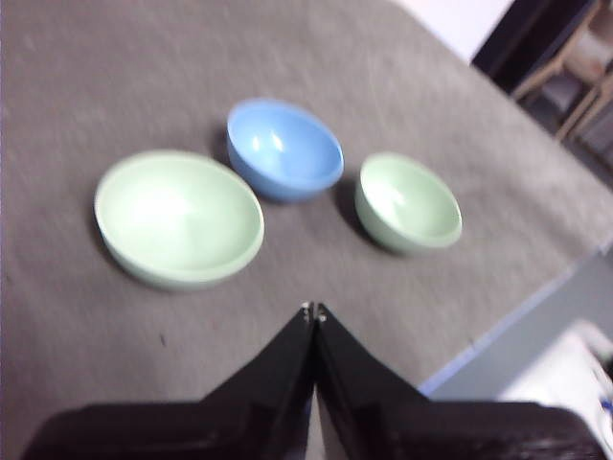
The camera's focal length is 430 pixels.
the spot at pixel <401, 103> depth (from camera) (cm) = 78.1
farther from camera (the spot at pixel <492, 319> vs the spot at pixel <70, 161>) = spot at pixel <492, 319>
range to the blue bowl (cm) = 54.4
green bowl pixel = <179, 218>
